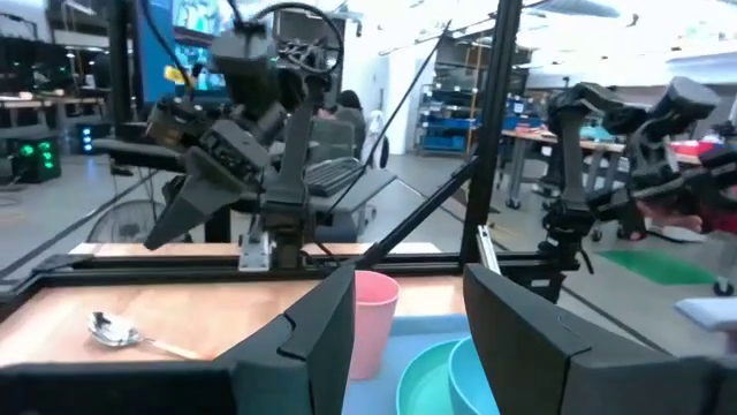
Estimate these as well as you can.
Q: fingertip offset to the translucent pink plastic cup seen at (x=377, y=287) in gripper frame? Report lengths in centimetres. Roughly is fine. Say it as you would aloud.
Left by zero centimetres, down by nineteen centimetres and forward by thirty-one centimetres.
